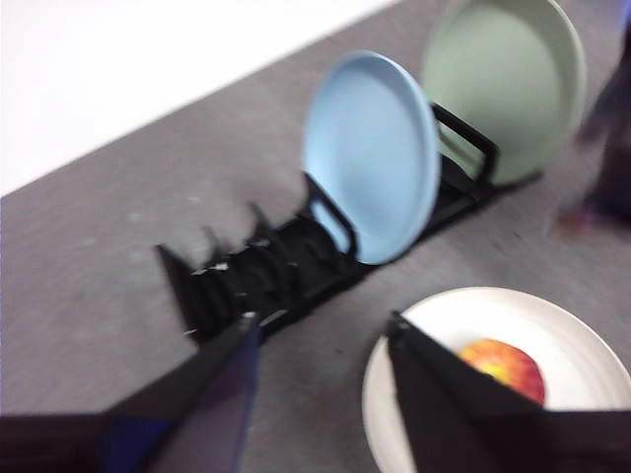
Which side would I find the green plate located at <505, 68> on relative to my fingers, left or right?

Right!

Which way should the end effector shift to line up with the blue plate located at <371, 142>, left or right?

It's right for the blue plate located at <371, 142>.

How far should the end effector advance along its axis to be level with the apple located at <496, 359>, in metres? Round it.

It's 0.16 metres.

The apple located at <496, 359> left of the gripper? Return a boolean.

false

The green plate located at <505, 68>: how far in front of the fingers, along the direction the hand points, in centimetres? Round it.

Approx. 38 centimetres.

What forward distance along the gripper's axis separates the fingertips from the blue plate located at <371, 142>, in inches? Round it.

13 inches.

